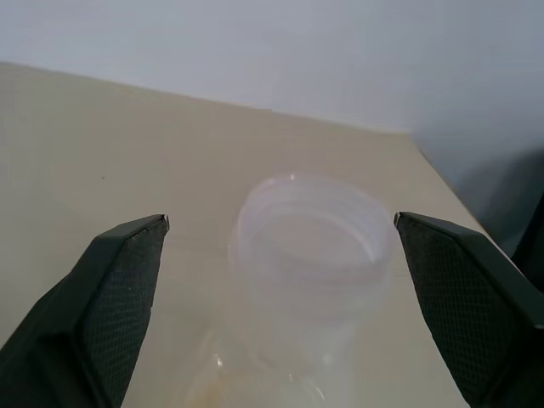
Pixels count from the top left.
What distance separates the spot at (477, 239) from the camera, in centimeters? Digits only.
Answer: 7.3
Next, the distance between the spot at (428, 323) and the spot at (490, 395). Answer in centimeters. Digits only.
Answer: 2.2
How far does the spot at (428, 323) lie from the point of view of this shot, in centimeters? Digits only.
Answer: 8.4
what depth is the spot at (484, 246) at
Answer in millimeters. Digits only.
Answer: 71
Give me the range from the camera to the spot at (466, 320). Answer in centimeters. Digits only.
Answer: 6.9
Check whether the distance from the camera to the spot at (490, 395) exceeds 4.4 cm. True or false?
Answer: True
